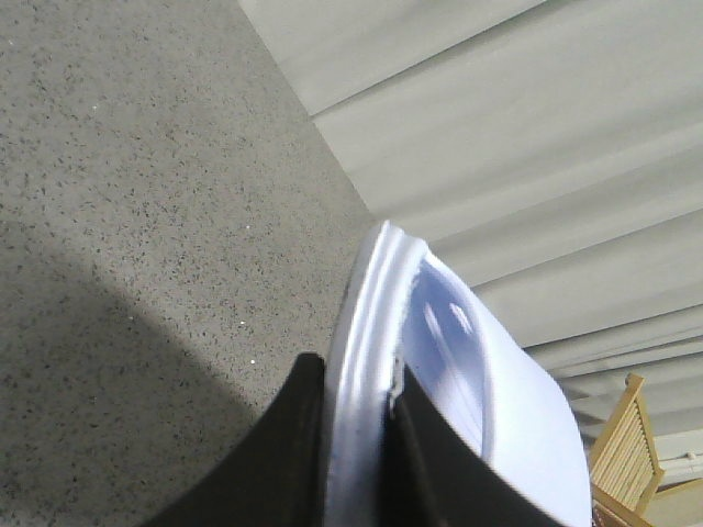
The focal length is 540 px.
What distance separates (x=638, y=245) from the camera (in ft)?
2.582

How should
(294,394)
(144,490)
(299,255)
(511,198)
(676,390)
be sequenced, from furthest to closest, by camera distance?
(676,390) → (511,198) → (299,255) → (144,490) → (294,394)

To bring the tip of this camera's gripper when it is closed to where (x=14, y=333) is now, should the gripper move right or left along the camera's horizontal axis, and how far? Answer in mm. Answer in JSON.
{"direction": "left", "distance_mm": 140}

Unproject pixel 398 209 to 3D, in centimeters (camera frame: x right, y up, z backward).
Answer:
(6.3, 4.4, -73.8)

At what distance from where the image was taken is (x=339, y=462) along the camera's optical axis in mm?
87

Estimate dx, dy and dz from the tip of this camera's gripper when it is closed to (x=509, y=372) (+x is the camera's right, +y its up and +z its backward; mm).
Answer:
(42, -2, -28)

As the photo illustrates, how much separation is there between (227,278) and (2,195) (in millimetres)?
159

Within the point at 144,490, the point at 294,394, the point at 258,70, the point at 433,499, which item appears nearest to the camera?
the point at 433,499

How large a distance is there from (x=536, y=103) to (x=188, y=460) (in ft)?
1.697

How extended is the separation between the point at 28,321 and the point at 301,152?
1.206ft

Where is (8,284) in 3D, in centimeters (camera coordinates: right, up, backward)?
(-14.5, -1.8, -23.0)

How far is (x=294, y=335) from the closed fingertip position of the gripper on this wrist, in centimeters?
33.0

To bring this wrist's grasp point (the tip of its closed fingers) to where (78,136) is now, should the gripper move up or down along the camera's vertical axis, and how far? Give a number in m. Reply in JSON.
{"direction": "up", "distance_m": 0.089}

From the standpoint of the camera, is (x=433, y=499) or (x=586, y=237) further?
(x=586, y=237)

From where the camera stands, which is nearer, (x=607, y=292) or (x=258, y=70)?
(x=258, y=70)

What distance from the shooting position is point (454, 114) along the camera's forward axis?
625mm

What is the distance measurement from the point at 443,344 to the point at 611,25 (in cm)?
50.5

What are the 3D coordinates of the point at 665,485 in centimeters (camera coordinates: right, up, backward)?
(76.4, -59.8, -133.3)

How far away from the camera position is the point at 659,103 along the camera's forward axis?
2.012 feet

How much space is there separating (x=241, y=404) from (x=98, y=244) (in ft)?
0.450

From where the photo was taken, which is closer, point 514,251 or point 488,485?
point 488,485

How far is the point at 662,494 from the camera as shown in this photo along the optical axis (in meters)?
1.331

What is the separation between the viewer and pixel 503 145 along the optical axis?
664 millimetres

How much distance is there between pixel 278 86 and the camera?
56.0cm

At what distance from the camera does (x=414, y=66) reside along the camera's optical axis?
0.584 meters

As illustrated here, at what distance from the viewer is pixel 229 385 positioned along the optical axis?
0.344m

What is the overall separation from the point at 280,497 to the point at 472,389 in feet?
0.356
